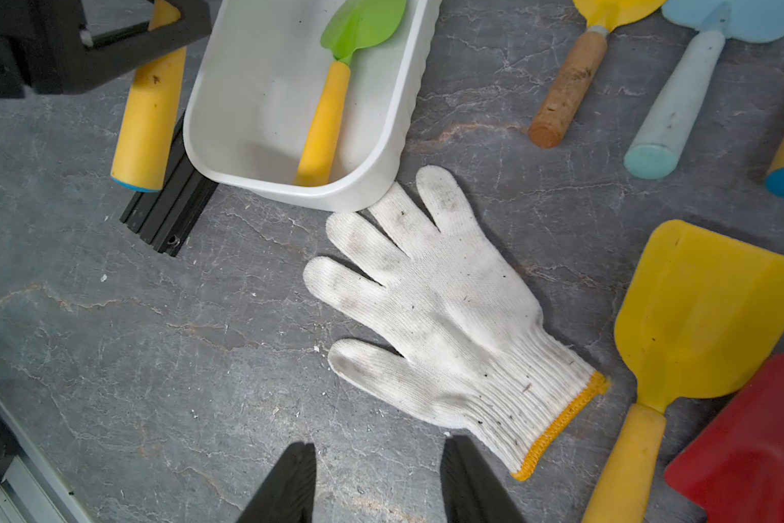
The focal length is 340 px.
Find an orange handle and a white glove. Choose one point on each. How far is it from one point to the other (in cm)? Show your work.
Orange handle: pixel (550, 124), depth: about 22.0 cm
White glove: pixel (482, 375), depth: about 22.1 cm
Difference across the image: about 15.7 cm
Depth difference = 22.1 - 22.0 = 0.1 cm
Total distance = sqrt(difference across the image^2 + depth difference^2) = sqrt(15.7^2 + 0.1^2) = 15.7 cm
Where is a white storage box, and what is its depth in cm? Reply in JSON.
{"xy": [265, 60], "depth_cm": 31.3}
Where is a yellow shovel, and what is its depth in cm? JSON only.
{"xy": [717, 294], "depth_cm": 20.1}
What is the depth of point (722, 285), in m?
0.200
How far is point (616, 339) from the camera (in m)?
0.212
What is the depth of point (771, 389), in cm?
18.7
